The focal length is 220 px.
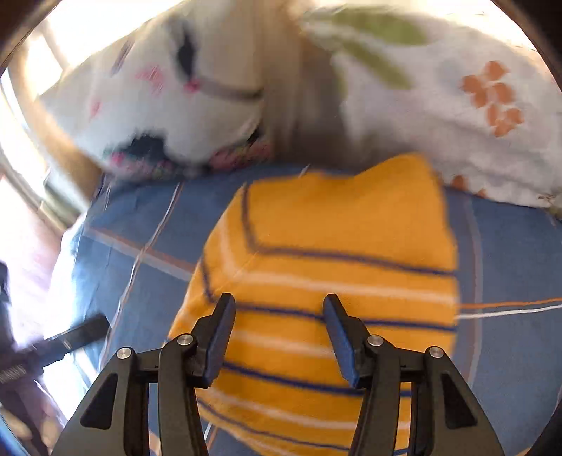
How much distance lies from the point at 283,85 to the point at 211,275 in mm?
202

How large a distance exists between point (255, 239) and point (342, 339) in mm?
113

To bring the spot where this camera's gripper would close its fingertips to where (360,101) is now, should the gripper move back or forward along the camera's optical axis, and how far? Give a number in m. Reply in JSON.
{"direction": "forward", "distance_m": 0.038}

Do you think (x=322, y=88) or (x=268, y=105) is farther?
(x=268, y=105)

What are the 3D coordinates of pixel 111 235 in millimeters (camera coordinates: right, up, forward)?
(-308, 11, 313)

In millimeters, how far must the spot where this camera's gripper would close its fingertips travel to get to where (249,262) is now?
47

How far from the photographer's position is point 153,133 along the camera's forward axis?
21.2 centimetres

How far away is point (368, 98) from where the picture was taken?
0.528 ft

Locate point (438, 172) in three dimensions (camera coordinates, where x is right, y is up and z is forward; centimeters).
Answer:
(19.9, 8.7, 20.5)

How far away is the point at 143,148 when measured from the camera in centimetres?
23.5

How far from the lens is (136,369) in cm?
6.0

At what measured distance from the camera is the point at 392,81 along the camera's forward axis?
0.437ft

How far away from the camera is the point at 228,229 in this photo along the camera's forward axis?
0.637ft

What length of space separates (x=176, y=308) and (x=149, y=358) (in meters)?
0.160

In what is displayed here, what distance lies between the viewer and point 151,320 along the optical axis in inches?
8.33

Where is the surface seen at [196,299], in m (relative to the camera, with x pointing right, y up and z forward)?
(-0.061, -0.044, 0.150)

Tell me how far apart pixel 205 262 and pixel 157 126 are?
0.179 metres

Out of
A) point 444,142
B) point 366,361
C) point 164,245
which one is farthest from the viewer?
point 164,245

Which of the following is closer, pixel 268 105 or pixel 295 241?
pixel 295 241

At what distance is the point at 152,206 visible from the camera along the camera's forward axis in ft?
1.049

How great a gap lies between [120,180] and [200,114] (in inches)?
11.54

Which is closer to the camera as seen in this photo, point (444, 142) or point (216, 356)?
point (216, 356)

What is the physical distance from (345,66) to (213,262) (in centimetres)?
21.1

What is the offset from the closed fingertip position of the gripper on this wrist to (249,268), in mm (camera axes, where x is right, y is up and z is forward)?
(-23, 16, 33)

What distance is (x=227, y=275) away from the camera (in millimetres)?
161

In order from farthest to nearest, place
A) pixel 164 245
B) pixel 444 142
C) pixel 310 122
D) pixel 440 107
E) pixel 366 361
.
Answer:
1. pixel 164 245
2. pixel 310 122
3. pixel 444 142
4. pixel 440 107
5. pixel 366 361

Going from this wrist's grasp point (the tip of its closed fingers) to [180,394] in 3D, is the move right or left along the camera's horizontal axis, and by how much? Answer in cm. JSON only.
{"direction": "left", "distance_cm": 3.1}
